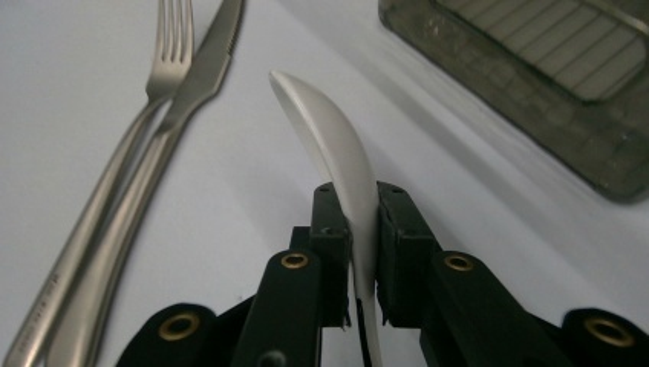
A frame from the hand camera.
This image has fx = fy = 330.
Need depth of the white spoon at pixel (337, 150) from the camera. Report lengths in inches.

3.6 inches

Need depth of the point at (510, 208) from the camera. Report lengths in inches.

5.2 inches

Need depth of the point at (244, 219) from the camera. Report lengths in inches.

5.7 inches

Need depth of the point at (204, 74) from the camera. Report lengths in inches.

7.0 inches

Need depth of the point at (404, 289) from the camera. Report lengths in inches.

2.9 inches

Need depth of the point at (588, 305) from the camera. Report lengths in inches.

4.5 inches

